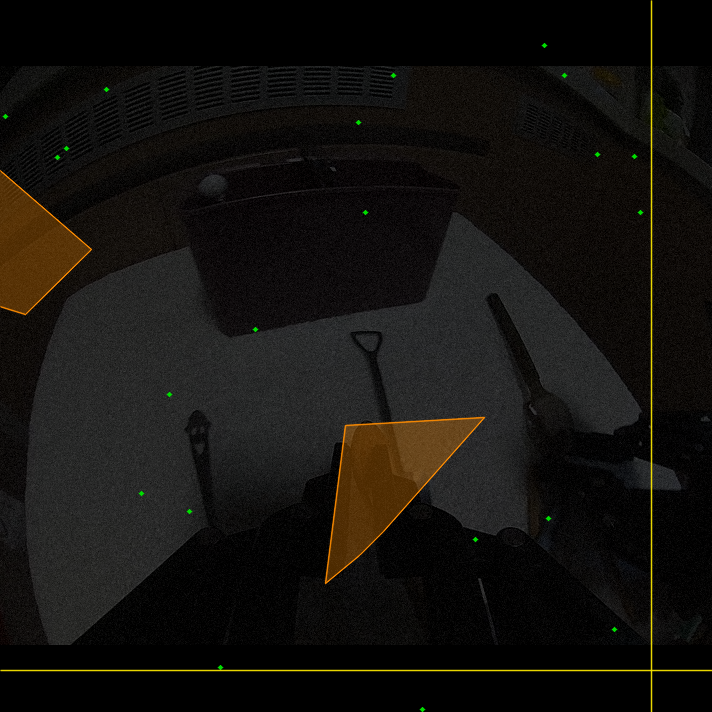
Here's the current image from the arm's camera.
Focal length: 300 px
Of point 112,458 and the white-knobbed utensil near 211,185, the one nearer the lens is point 112,458.
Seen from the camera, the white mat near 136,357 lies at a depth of 195 mm.
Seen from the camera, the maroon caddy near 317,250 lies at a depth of 184 mm.
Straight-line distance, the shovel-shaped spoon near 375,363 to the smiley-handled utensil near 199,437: 125 mm.
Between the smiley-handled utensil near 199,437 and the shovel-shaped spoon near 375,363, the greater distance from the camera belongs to the shovel-shaped spoon.
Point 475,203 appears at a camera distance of 416 mm.
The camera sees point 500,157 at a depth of 357 mm.
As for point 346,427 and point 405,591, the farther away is point 346,427.
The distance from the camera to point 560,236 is 543 mm.
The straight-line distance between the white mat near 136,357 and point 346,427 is 175 mm.
